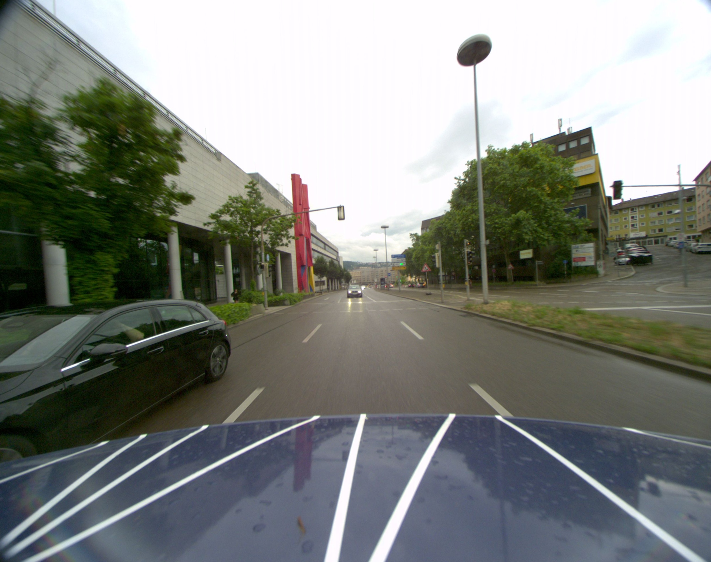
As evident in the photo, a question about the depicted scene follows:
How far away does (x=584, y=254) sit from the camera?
102ft

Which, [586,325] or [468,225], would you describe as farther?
[468,225]

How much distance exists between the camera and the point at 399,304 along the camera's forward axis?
18.4 m

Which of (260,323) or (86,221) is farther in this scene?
(260,323)

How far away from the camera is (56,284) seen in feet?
41.9

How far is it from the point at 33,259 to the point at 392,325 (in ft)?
55.0

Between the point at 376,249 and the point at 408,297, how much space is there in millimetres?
56096

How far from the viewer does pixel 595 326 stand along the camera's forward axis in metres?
6.66

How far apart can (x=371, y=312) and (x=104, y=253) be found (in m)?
10.8

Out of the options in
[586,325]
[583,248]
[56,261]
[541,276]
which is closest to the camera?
[586,325]

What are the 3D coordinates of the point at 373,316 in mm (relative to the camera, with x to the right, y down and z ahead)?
(901, 1679, 12346)

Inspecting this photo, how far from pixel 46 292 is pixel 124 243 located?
10.3 metres

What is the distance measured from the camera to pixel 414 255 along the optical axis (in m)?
69.1

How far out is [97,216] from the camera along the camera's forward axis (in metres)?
8.27

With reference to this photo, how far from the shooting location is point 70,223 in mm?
7856

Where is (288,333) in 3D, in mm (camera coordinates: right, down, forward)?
(-2227, 1792, 9010)

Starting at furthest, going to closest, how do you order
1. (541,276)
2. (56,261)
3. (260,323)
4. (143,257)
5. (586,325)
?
(541,276)
(143,257)
(56,261)
(260,323)
(586,325)

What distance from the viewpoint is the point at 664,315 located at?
8716 mm

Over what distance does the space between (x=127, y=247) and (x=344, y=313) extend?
9179 mm

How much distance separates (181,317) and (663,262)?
52.4 m

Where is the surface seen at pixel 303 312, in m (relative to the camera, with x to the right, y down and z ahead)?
(-2.95, 1.82, 15.26)

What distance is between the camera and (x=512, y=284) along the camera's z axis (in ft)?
112

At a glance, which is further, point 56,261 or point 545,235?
point 545,235
